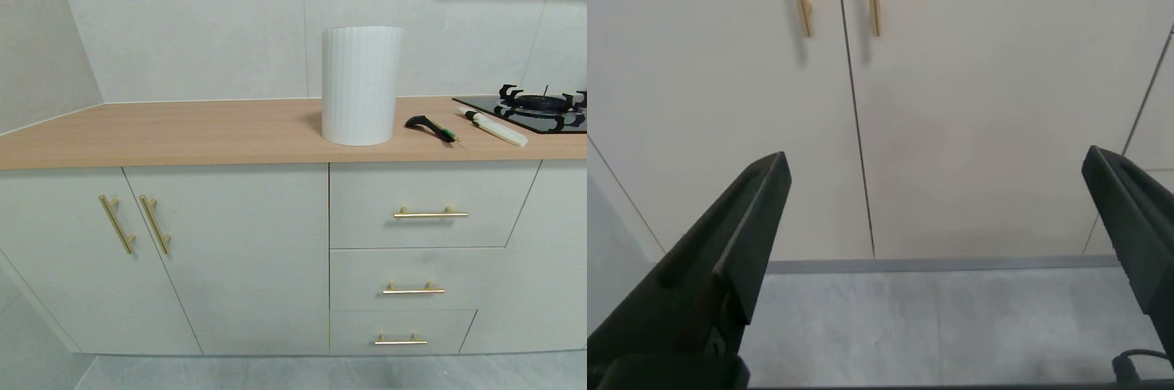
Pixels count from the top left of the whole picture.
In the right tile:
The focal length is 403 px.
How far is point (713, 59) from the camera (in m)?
0.500
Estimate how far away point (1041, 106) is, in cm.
55.5
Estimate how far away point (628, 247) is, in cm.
67.5
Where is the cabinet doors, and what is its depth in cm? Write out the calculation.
Pixel: (947, 102)
Endpoints: (860, 106), (1137, 106)
Apparent size = 1137 − 860 = 277 px
Real size ≈ 38.7 cm
Distance = focal length × real size / apparent size = 403 × 38.7 / 277 = 56.3 cm
